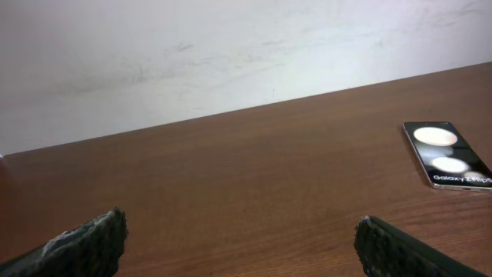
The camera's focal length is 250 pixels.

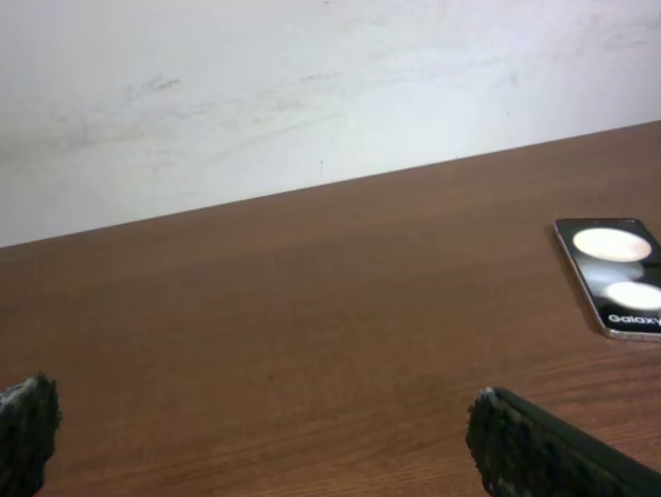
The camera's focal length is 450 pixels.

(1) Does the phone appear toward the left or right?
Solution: Right
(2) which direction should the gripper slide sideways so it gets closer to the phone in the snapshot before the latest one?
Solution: Right
